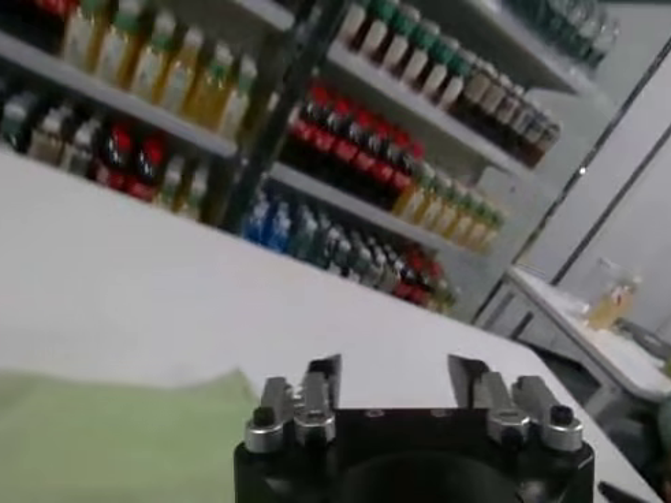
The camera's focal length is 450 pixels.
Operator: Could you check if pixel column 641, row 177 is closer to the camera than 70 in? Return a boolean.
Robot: false
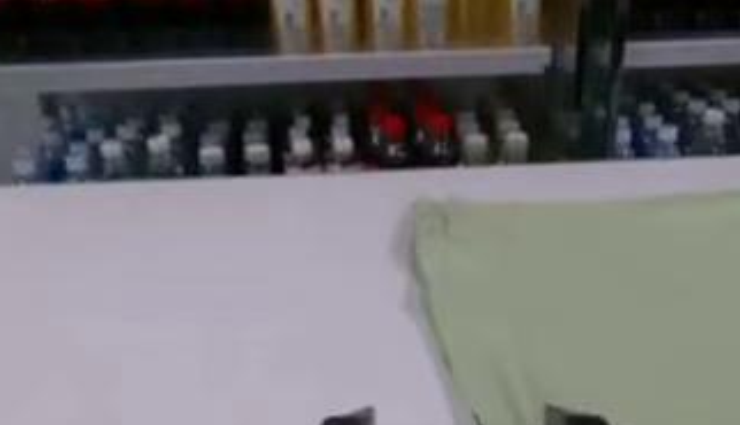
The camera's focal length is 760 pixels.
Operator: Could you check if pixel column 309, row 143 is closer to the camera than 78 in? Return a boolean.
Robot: true
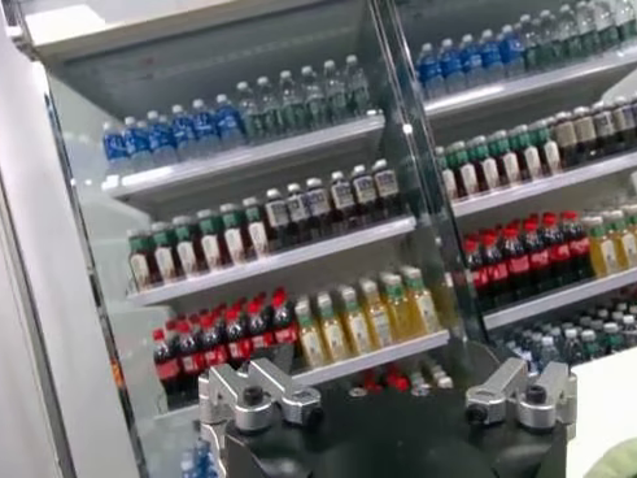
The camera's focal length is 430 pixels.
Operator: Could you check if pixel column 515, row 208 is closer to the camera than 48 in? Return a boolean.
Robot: false
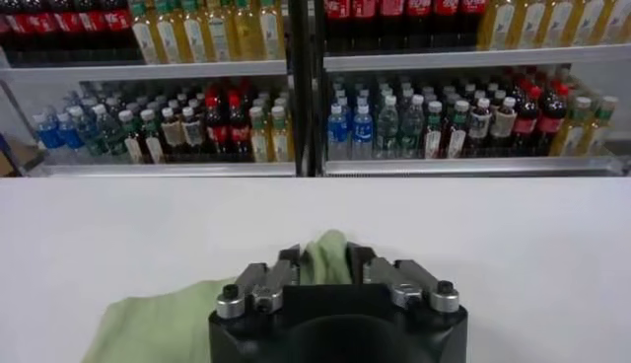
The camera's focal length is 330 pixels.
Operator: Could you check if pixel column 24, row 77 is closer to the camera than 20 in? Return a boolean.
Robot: false
